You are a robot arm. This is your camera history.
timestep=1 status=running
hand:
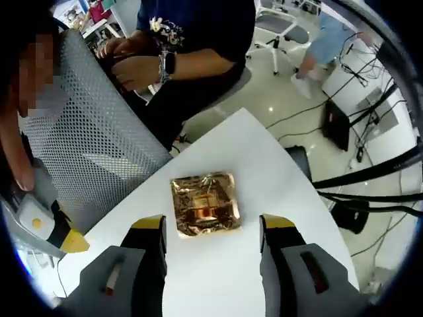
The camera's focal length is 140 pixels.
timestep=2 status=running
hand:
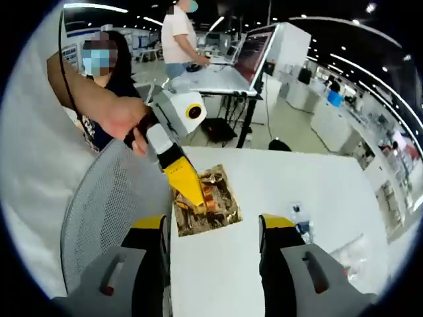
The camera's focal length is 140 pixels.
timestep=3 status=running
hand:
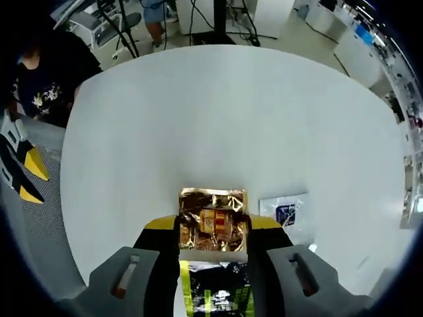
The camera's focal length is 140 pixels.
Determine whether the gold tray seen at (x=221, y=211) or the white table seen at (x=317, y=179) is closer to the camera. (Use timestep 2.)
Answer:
the gold tray
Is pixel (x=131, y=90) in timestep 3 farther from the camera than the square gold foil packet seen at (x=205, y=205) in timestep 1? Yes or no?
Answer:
yes
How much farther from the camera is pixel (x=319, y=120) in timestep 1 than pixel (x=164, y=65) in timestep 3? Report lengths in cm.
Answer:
76.4 cm
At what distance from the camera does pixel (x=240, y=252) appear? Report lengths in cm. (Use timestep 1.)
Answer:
about 11.2 cm
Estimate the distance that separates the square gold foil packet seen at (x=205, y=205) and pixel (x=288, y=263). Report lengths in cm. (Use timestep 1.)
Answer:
about 9.2 cm
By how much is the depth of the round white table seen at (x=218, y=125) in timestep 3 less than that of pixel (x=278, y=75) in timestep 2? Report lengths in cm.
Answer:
318.4 cm
